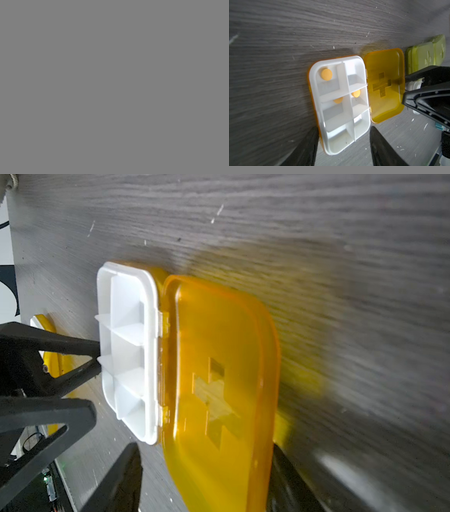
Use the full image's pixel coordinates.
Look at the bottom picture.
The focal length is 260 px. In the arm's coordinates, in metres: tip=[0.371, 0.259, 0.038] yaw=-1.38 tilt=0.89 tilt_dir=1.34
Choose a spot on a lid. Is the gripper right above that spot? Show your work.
Lid: pixel (221, 373)
Where the gripper would land: (253, 428)
Error right in the picture ≈ -0.004 m
Error up in the picture ≈ 0.026 m
Picture right, in the arm's axes = (cos(yaw), sin(yaw)) = (cos(-1.38), sin(-1.38)) = (0.190, -0.982)
Picture up, in the arm's axes = (-sin(yaw), cos(yaw)) = (0.982, 0.190)
Move = error right × picture right + error up × picture up = -0.004 × (0.190, -0.982) + 0.026 × (0.982, 0.190) = (0.025, 0.009) m
Goal = tip + move = (0.371, 0.259) + (0.025, 0.009) = (0.396, 0.268) m
Distance to move = √(0.025² + 0.009²) = 0.027 m
Lined up (within 0.02 m)? 0.027 ≥ 0.02, so no
